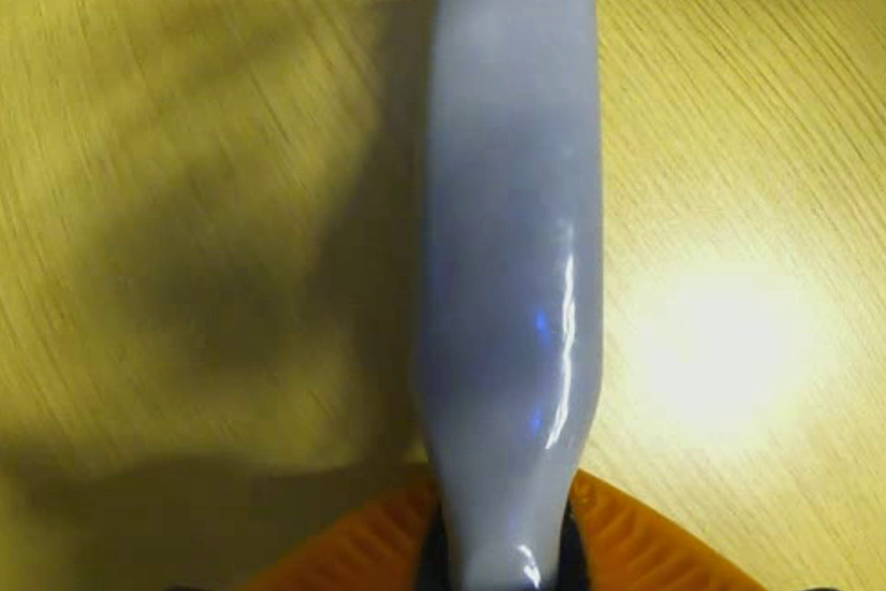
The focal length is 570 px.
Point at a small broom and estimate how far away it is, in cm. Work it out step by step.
Pixel: (508, 222)
Opposite edges: (415, 373), (602, 373)
Size in pixels = 602 − 415 = 187 px
True size ≈ 3.3 cm
Depth = focal length × true size / size in pixels = 570 × 3.3 / 187 = 10.1 cm
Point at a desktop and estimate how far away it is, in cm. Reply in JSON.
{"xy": [78, 96], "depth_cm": 11.7}
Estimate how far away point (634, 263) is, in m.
0.130
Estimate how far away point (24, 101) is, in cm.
11.4
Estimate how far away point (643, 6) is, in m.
0.145
